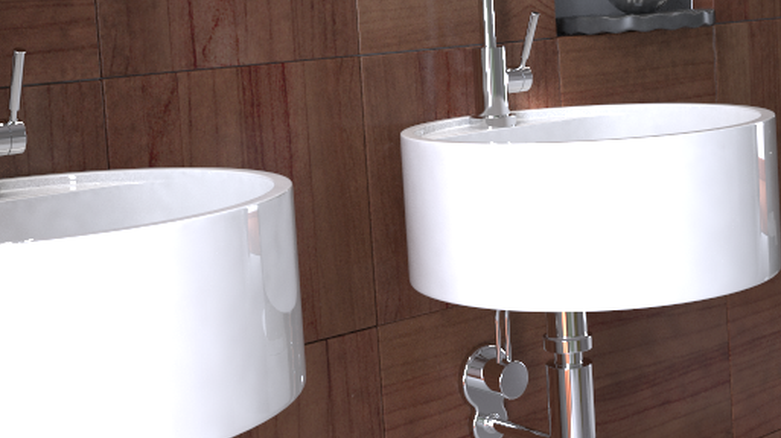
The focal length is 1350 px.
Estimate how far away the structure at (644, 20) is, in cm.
186.2
